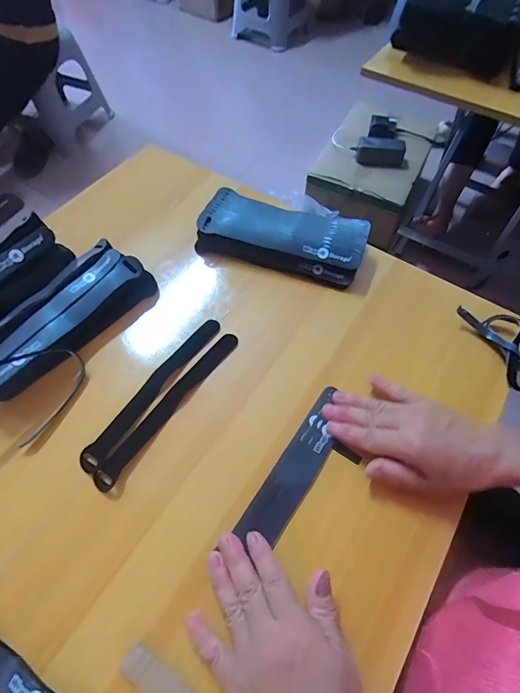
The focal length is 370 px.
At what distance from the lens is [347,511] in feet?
1.144

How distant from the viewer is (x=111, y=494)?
332 mm

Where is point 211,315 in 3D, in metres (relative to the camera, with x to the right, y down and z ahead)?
(-0.056, -0.035, 0.428)

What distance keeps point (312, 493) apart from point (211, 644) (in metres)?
0.144

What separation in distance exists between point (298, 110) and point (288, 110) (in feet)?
0.186

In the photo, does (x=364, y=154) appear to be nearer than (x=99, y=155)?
Yes

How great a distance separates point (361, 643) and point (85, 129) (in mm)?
1731

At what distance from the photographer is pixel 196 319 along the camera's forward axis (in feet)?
1.413

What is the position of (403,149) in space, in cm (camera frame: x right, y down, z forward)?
(39.6, -54.5, 103.0)

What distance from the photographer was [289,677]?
0.770ft

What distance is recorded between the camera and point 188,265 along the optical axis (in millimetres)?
509

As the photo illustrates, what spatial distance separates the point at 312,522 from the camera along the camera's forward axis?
34.9cm

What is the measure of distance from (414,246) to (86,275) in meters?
0.935

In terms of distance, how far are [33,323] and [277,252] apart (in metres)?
0.273

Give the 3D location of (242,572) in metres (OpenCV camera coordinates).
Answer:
(-0.013, 0.177, 0.291)

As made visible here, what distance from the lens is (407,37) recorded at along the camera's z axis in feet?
2.380

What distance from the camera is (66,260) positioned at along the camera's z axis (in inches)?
16.86

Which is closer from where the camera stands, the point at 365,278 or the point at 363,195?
the point at 365,278

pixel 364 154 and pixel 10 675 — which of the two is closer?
pixel 10 675

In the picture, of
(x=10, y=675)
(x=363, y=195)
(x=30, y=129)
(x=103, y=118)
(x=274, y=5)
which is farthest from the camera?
(x=274, y=5)

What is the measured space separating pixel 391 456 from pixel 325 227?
0.907ft

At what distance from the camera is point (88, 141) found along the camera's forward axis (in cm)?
145.0

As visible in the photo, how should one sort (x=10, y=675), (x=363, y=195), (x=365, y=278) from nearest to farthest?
(x=10, y=675), (x=365, y=278), (x=363, y=195)
